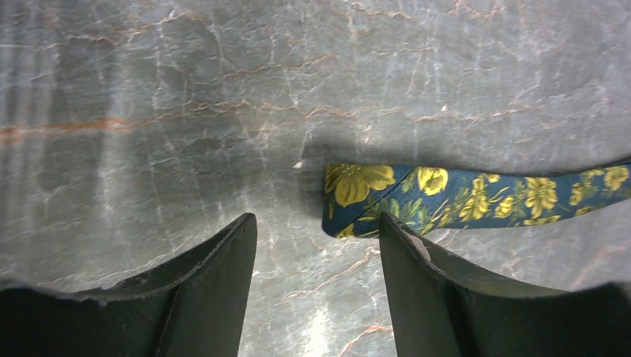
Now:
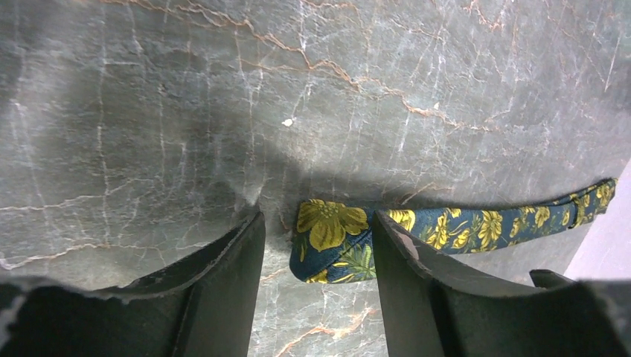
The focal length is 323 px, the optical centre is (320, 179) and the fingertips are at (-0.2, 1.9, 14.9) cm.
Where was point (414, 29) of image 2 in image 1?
[399, 50]
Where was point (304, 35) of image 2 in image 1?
[294, 93]
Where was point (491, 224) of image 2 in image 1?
[540, 192]
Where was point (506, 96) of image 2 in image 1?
[529, 72]
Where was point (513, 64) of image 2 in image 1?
[528, 40]
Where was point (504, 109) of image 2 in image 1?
[530, 86]
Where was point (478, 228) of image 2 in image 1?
[523, 196]
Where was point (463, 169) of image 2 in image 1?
[495, 156]
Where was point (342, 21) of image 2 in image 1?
[325, 70]
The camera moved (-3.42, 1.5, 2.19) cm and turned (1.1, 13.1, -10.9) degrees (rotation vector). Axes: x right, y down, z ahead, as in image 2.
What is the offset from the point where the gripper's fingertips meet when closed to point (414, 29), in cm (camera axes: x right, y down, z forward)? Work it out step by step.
In image 1: (399, 50)
Lens distortion: small
With the camera's turn undone = (399, 50) rotated by (-1.1, -13.1, 10.9) degrees = (345, 71)
Disparity in x = 345 - 414 = -69 px
Pixels from centre = 345 - 320 = 25 px
Depth = (focal length × move right - pixels from centre × move ahead) / disparity = (323 × (-3.42) - 25 × 2.19) / (-69) = (-1104.66 - 54.75) / (-69) = -1159.41 / (-69) = 16.8 cm
Right of the camera = (x - centre x) × depth / focal length = (414 - 320) × 16.8 / 323 = 4.9 cm
Down from the camera = (y - centre y) × depth / focal length = (29 - 179) × 16.8 / 323 = -7.8 cm
From the fingertips = (right, down, depth) - fingertips = (4.9, -7.8, 16.8) - (-0.2, 1.9, 14.9) = (5.1, -9.7, 1.9) cm
Between the fingers? no
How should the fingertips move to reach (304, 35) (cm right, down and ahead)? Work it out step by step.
In image 1: (294, 93)
Lens distortion: small
With the camera's turn undone = (294, 93) rotated by (-1.1, -13.1, 10.9) degrees = (235, 86)
Disparity in x = 235 - 304 = -69 px
Pixels from centre = 235 - 320 = -85 px
Depth = (focal length × move right - pixels from centre × move ahead) / disparity = (323 × (-3.42) - (-85) × 2.19) / (-69) = (-1104.66 - (-186.15)) / (-69) = -918.51 / (-69) = 13.3 cm
Right of the camera = (x - centre x) × depth / focal length = (304 - 320) × 13.3 / 323 = -0.7 cm
Down from the camera = (y - centre y) × depth / focal length = (35 - 179) × 13.3 / 323 = -5.9 cm
From the fingertips = (right, down, depth) - fingertips = (-0.7, -5.9, 13.3) - (-0.2, 1.9, 14.9) = (-0.5, -7.8, -1.6) cm
Between the fingers? no
